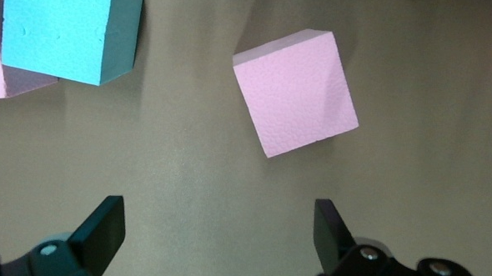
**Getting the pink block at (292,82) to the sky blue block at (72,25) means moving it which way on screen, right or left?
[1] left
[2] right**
[1] left

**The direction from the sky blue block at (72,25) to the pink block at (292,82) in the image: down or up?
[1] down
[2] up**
[1] down

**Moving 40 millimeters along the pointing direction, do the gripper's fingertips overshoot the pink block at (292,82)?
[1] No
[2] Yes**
[2] Yes

